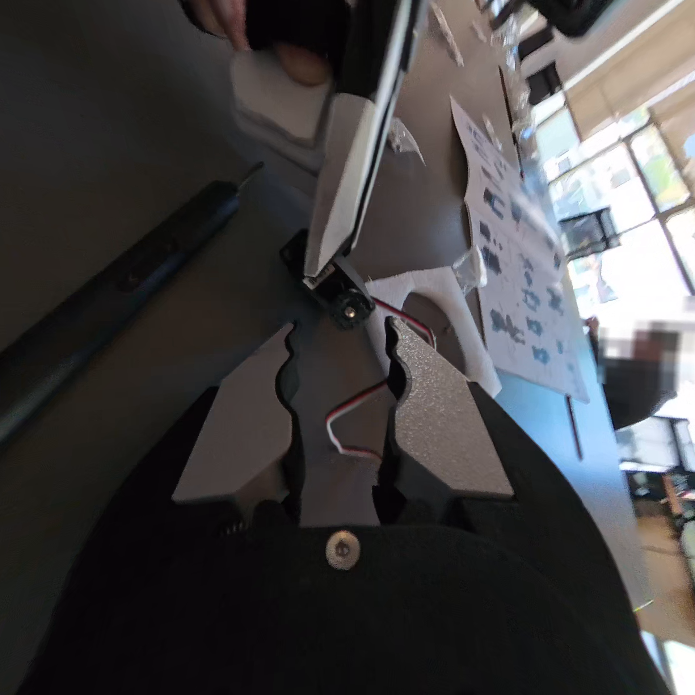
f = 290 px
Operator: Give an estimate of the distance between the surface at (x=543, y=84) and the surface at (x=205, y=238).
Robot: About 4.054 m
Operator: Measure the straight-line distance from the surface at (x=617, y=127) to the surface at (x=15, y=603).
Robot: About 5.408 m
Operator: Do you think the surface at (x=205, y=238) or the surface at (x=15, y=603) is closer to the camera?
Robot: The surface at (x=15, y=603)
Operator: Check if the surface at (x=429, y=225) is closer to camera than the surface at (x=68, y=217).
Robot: Nope
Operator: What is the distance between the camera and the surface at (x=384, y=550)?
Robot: About 0.050 m
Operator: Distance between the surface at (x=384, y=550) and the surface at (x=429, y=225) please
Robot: About 0.287 m
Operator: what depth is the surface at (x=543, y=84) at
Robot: About 2.751 m
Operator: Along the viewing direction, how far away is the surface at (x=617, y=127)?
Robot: About 3.448 m
